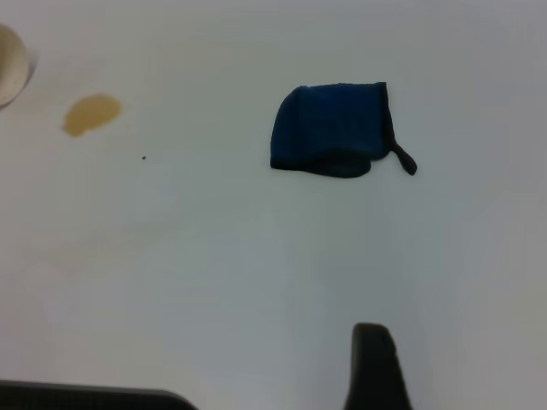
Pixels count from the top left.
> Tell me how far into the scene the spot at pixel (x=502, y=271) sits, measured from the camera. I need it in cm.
From where the picture was taken, the spot at pixel (x=502, y=271) is about 52.5 cm away.
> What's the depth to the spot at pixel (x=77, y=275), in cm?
Along the camera's viewing axis, the spot at pixel (x=77, y=275) is 52.7 cm out.
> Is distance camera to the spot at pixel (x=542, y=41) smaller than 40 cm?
Nope
